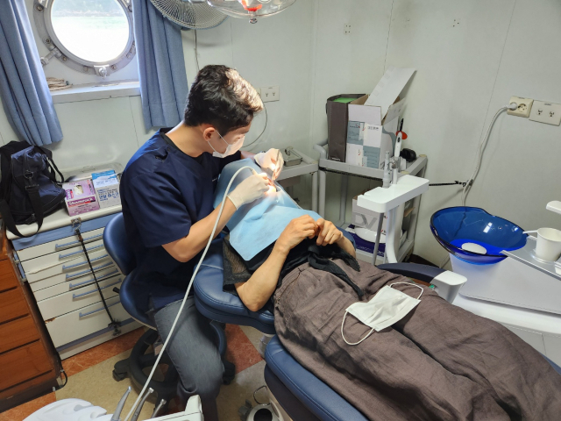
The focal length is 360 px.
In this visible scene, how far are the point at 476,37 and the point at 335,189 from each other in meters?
1.28

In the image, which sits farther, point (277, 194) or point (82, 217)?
point (82, 217)

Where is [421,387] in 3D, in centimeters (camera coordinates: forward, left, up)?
(74, -29, -36)

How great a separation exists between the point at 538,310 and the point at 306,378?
0.73 meters

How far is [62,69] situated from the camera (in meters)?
1.91

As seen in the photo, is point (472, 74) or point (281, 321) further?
point (472, 74)

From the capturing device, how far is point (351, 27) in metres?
2.23

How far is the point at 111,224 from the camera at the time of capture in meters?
1.34

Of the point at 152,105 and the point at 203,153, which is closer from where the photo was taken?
the point at 203,153

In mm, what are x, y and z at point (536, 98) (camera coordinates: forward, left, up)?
(1653, -1166, 510)

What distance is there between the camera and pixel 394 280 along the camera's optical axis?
1.07 meters

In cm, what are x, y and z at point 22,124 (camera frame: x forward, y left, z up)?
(159, 113, 37)

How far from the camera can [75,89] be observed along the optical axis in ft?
6.23

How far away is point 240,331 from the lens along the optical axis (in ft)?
6.45

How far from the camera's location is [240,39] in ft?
7.00

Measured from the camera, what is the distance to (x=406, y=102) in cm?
214

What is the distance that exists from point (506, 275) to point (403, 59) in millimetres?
1459

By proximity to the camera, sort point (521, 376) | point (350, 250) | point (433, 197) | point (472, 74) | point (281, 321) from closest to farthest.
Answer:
point (521, 376) < point (281, 321) < point (350, 250) < point (472, 74) < point (433, 197)

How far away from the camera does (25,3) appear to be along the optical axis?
1718 millimetres

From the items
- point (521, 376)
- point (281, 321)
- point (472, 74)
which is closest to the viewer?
point (521, 376)

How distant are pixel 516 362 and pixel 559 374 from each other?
115 mm

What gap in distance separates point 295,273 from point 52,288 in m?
1.21

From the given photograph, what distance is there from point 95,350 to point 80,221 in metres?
0.73
